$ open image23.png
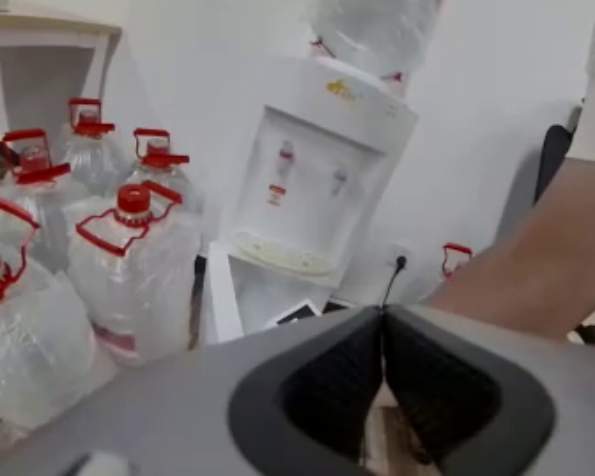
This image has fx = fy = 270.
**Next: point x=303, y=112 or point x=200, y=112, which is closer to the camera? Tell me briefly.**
That would be point x=303, y=112.

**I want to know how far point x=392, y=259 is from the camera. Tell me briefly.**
About 909 millimeters from the camera.

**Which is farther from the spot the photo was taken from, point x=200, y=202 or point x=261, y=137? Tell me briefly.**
Point x=200, y=202 lies farther out.

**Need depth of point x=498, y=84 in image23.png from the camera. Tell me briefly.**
Roughly 544 millimeters from the viewpoint.

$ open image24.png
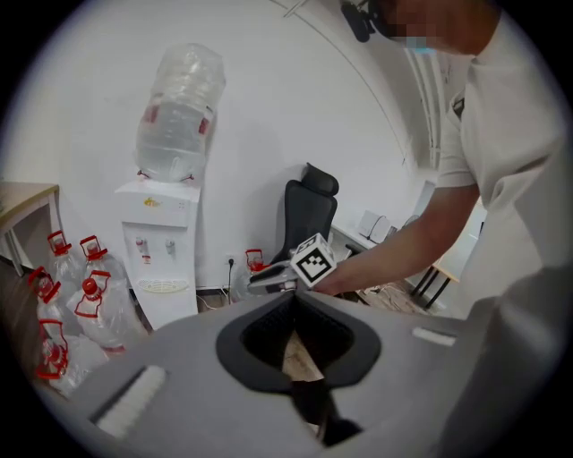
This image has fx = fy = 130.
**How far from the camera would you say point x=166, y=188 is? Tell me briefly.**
Somewhere near 358 millimeters.

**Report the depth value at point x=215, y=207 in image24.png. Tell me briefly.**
Approximately 704 millimeters.

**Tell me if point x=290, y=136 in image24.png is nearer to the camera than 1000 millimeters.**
yes

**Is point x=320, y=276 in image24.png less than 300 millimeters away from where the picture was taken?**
yes

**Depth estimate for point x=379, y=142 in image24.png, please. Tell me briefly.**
1250 millimeters, roughly.

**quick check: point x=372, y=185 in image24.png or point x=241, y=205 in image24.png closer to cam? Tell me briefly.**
Point x=241, y=205 in image24.png is the nearer one.

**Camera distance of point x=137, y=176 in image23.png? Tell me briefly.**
652 millimeters or so.

